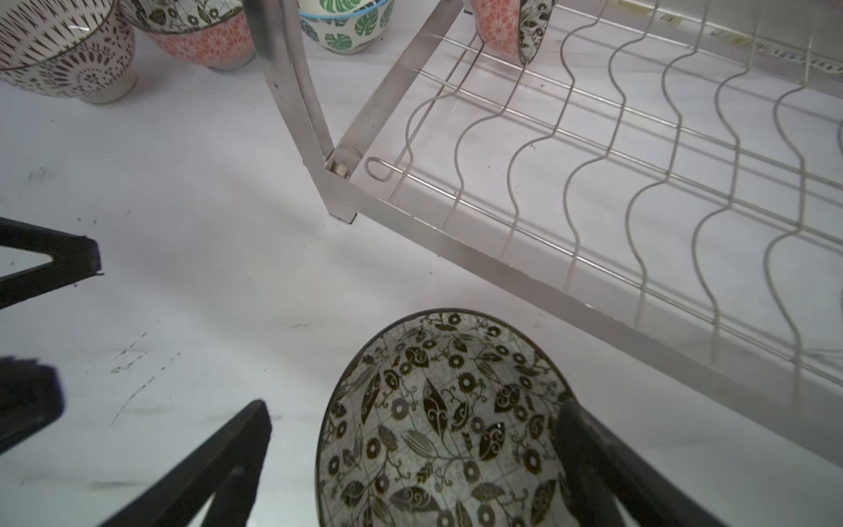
Along the gripper's pointing direction, how far is the fingertip plane from the bowl at column 95, row 39 in cm? Answer: 20.5
In the wrist-mounted camera's picture, how far above or below the tool's aim does the bowl at column 95, row 39 appear in cm? Answer: 12.4 up
Relative to my fingertips, how far to the side is the dish rack at column 625, row 176 in cm? Answer: 15.5 to the right
How far left or right of the fingertips is the bowl at column 95, row 39 in cm? Answer: 24.6 to the left
How far should I advance the hand so its fingertips are level with the dish rack at column 625, row 176 in cm? Answer: 15.6
